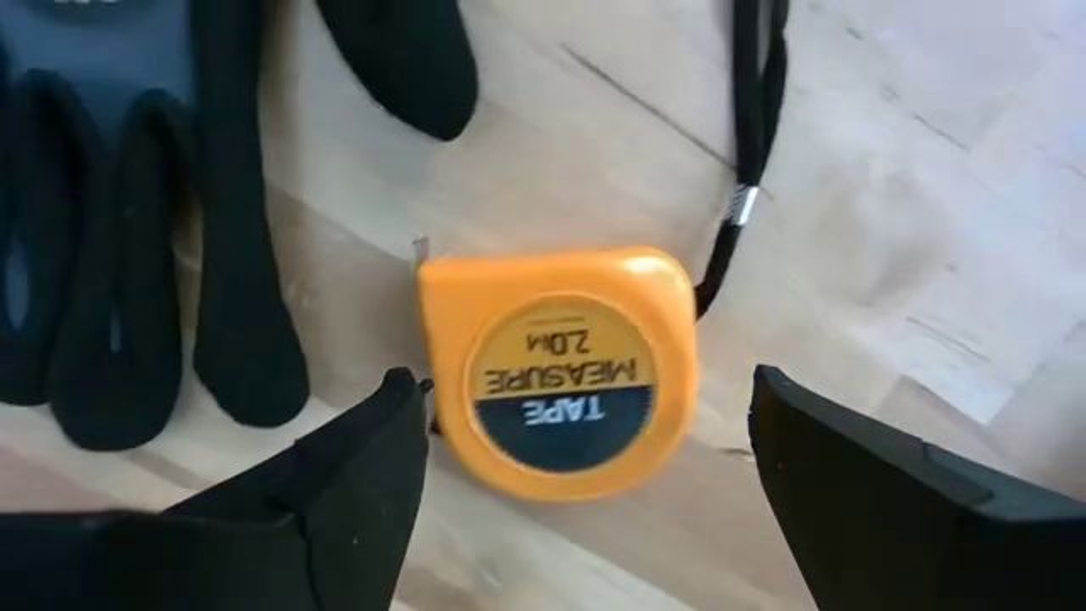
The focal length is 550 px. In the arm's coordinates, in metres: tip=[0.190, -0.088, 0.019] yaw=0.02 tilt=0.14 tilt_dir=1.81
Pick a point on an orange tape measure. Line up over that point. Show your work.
Orange tape measure: at (560, 369)
Where the gripper would land: (594, 372)
Gap right in the picture ≈ -0.008 m
Gap up in the picture ≈ 0.000 m
Picture right, in the arm's axes = (cos(yaw), sin(yaw)) = (cos(0.02), sin(0.02)) = (1.000, 0.020)
Picture up, in the arm's axes = (-sin(yaw), cos(yaw)) = (-0.020, 1.000)
Move = gap right · picture right + gap up · picture up = -0.008 · (1.000, 0.020) + 0.000 · (-0.020, 1.000) = (-0.008, 0.000) m
New position = tip + move = (0.190, -0.088) + (-0.008, 0.000) = (0.182, -0.088) m
Length of the move = √((-0.008)² + 0.000²) = 0.008 m
Lined up already (within 0.02 m)? 0.008 < 0.02, so yes
